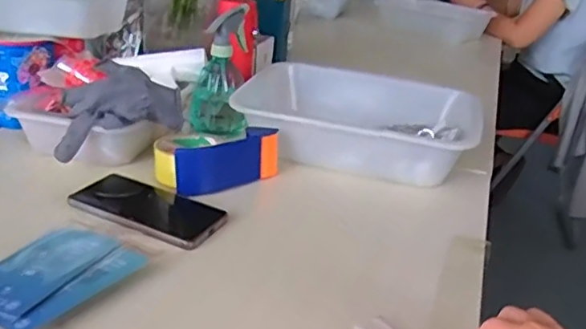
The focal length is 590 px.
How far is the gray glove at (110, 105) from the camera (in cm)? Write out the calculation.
Opposite edges: (53, 152), (182, 114)
Physical size ≈ 17.4 cm
Size in pixels = √((182 − 53)² + (152 − 114)²) = 134 px
Depth = focal length × physical size / size in pixels = 590 × 17.4 / 134 = 76.6 cm
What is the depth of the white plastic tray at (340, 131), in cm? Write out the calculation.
Opposite edges: (230, 97), (478, 144)
Physical size ≈ 37.2 cm
Size in pixels = √((478 − 230)² + (144 − 97)²) = 252 px
Depth = focal length × physical size / size in pixels = 590 × 37.2 / 252 = 87.1 cm
